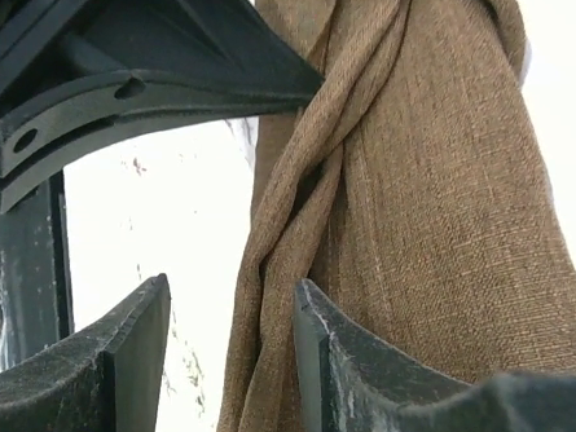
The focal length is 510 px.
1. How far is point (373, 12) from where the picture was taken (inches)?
Point (373, 12) sits about 7.1 inches away.
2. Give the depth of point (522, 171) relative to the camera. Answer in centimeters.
It's roughly 15.5 centimeters from the lens.
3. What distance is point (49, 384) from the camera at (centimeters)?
That's 7.1 centimeters.
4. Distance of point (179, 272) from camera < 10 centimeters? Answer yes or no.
No
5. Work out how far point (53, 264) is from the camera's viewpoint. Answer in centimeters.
It's roughly 32.9 centimeters from the lens.
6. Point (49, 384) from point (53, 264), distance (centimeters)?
I'd say 28.6 centimeters.
